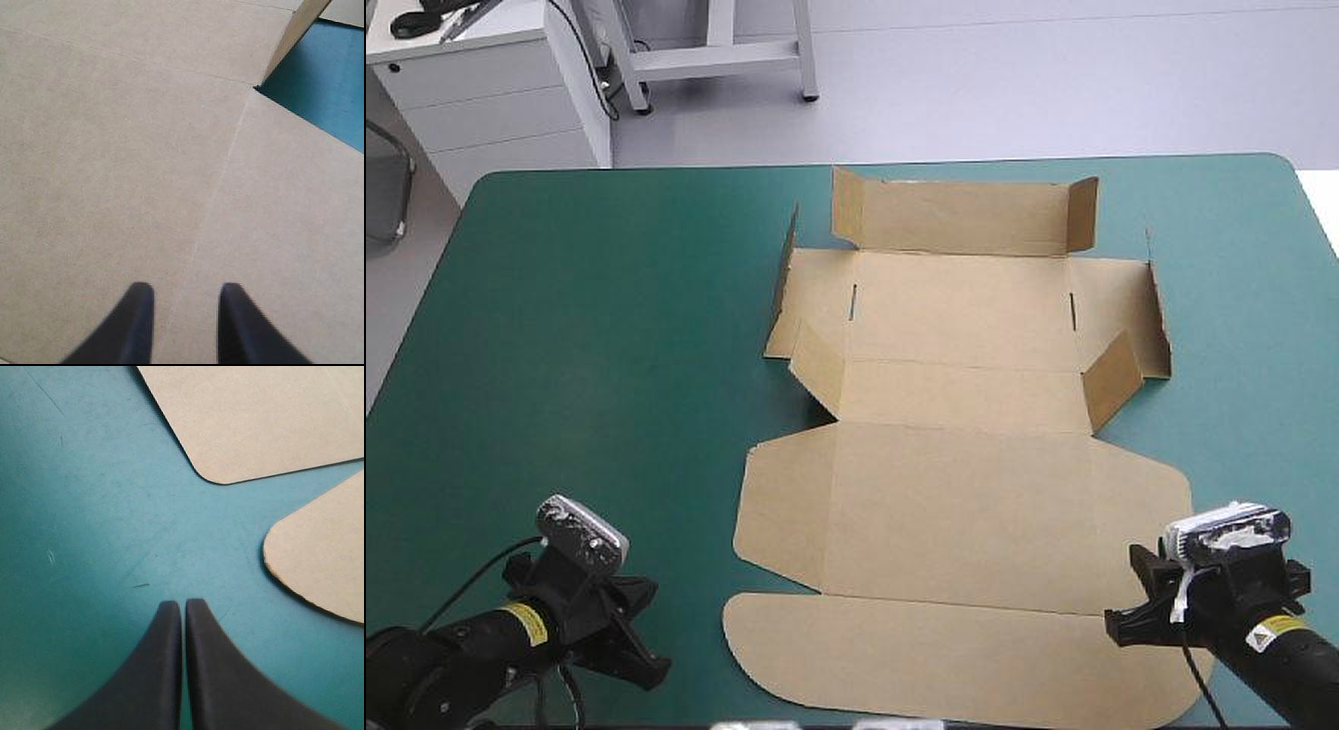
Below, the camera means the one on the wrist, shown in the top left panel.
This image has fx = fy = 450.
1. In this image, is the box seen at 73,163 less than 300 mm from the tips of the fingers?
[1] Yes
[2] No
1
